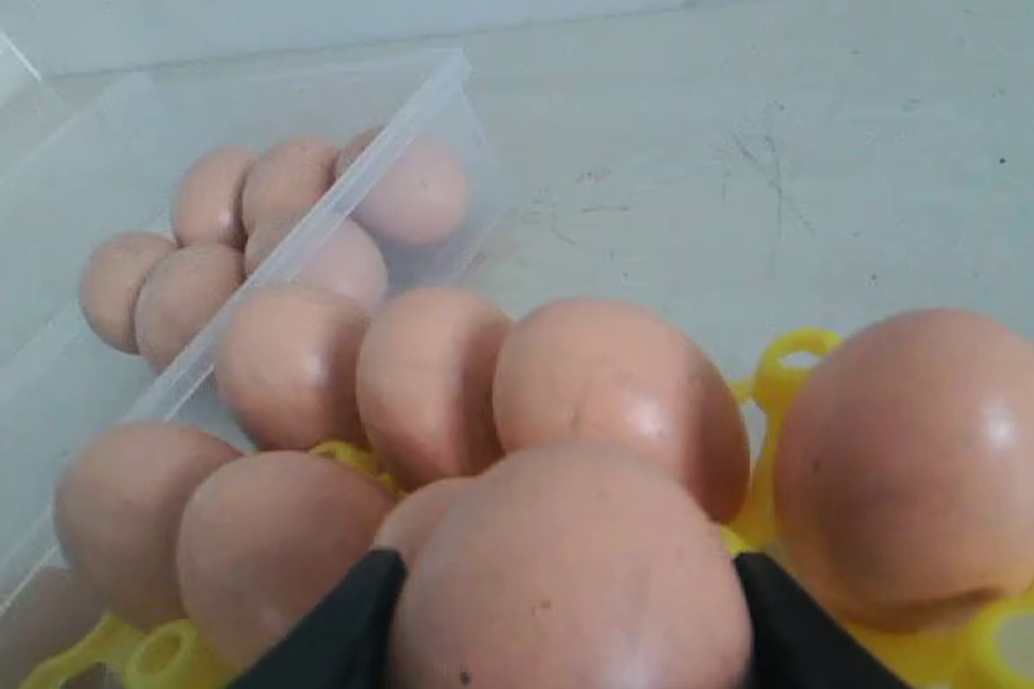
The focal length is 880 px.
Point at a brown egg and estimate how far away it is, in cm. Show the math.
Location: (928, 454)
Edge pixels: (926, 312), (926, 625)
Size in pixels = 625 - 312 = 313 px
Physical size ≈ 4.6 cm
Distance = focal length * physical size / size in pixels = 880 * 4.6 / 313 = 12.9 cm
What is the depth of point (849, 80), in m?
0.308
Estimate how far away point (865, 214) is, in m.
0.256
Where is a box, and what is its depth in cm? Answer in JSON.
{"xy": [101, 175], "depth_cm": 43.2}
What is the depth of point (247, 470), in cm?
16.5
